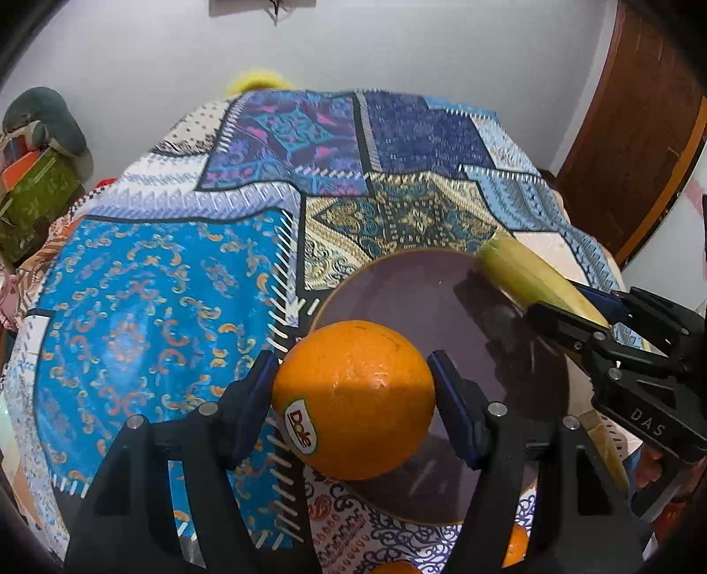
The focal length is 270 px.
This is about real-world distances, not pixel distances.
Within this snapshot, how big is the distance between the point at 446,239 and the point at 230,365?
226 millimetres

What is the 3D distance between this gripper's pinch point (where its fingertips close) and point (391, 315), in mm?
59

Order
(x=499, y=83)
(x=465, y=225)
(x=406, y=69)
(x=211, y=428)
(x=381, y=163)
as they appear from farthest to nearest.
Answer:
(x=499, y=83) > (x=406, y=69) > (x=381, y=163) > (x=465, y=225) > (x=211, y=428)

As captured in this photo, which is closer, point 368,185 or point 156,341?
point 156,341

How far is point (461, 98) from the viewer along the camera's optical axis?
42.36 inches

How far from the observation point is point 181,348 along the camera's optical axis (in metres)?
0.149

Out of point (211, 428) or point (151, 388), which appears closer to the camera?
point (211, 428)

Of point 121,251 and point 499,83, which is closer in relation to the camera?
point 121,251

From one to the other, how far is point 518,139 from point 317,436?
1.937m

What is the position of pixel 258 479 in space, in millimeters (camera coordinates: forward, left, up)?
(116, 54, -109)

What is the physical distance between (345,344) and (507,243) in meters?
0.118

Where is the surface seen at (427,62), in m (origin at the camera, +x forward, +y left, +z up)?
(0.890, -0.327, 1.002)

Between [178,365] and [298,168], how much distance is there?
0.239m

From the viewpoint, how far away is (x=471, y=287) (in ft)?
0.644

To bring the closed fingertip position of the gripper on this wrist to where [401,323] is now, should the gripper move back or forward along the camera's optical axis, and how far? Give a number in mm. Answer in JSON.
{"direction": "forward", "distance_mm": 50}

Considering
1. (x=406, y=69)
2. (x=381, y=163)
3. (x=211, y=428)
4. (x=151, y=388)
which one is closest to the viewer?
(x=211, y=428)

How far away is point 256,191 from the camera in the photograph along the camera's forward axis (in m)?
0.240

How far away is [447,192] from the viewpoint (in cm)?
31.2

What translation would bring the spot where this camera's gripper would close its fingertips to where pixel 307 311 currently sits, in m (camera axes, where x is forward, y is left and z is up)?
(0.059, 0.033, 0.016)

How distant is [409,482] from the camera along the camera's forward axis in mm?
124

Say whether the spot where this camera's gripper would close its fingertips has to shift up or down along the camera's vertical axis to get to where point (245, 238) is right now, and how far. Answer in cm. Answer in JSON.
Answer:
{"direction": "up", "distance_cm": 7.3}

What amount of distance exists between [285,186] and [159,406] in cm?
21.6

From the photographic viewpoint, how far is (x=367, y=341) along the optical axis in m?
0.096

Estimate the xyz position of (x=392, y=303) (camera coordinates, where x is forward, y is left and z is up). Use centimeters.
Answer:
(18.6, -2.6, -1.3)

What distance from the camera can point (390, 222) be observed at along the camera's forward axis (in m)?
0.266

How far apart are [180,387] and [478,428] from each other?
16.3 centimetres

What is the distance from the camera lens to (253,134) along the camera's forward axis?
0.283 m
